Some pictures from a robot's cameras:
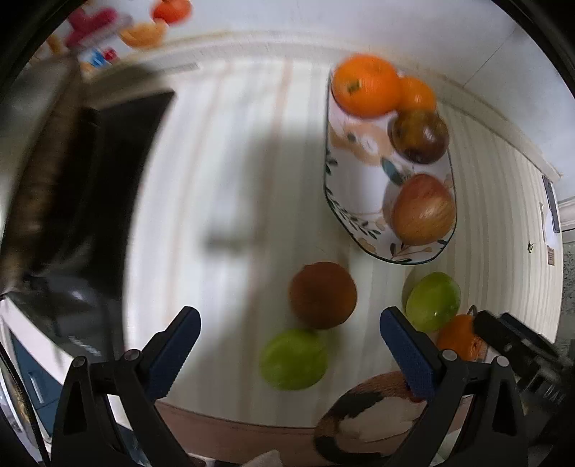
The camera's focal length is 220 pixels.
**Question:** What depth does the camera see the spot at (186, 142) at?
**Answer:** 21.6 centimetres.

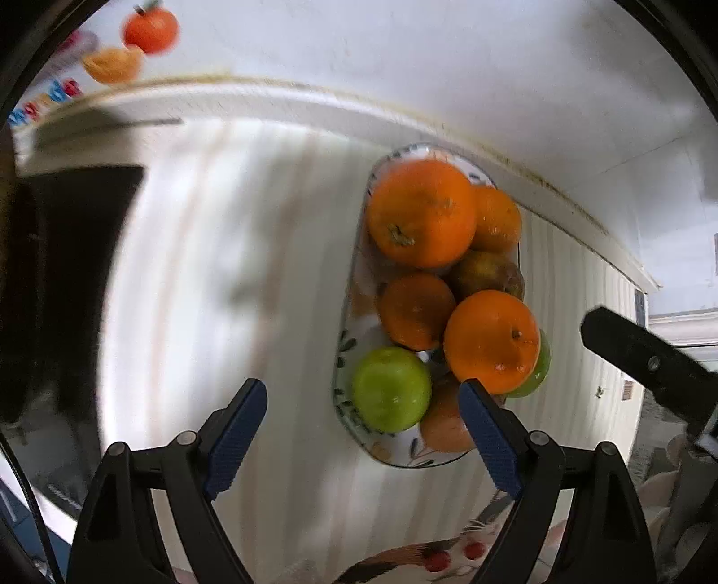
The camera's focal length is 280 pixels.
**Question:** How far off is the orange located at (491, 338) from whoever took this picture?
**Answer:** 13.4 centimetres.

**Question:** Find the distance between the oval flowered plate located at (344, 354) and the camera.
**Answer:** 18.2 centimetres.

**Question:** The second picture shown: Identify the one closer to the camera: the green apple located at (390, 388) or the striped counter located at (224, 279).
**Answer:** The green apple.

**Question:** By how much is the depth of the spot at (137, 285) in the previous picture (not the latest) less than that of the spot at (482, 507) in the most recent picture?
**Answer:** 3.6 centimetres.

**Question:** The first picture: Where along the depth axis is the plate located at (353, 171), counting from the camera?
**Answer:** 21.1 centimetres.

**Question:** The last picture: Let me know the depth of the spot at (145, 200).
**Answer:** 17.2 centimetres.

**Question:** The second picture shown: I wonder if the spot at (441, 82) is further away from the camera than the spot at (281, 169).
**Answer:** No.

